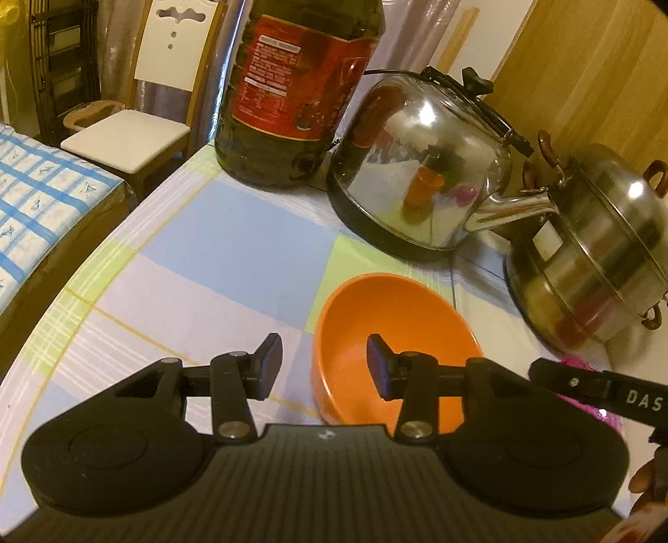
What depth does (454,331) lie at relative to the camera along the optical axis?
0.836 feet

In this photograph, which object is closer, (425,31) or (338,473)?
(338,473)

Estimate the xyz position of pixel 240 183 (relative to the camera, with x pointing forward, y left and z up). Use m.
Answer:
(0.388, 0.112, 0.107)

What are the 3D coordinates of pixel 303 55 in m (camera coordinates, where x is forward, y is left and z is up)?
(0.264, 0.023, 0.213)

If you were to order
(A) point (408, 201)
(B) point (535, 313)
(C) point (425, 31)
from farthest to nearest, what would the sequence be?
(C) point (425, 31) > (B) point (535, 313) > (A) point (408, 201)

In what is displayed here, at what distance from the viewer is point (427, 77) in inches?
13.95

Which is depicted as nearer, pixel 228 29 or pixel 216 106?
pixel 228 29

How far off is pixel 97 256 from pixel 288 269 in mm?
201

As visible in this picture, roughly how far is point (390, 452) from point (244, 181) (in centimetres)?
38.5

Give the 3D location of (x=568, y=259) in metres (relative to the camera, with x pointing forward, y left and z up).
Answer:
(0.329, -0.329, 0.008)

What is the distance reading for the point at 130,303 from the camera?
9.14 inches

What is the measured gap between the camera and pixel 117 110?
135.3 cm

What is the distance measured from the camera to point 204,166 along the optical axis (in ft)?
1.264

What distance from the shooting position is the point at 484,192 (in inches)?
12.94

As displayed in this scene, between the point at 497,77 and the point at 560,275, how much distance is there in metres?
0.317

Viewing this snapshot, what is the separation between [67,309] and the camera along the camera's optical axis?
199 millimetres

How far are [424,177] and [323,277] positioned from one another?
0.162 m

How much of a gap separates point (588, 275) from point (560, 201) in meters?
0.112

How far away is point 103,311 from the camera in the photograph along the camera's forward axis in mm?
215

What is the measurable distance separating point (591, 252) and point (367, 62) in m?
0.375

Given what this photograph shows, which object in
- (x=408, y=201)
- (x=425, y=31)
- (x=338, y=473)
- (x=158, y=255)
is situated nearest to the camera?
(x=338, y=473)

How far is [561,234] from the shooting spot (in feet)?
1.106

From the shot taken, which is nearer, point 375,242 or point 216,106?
point 375,242
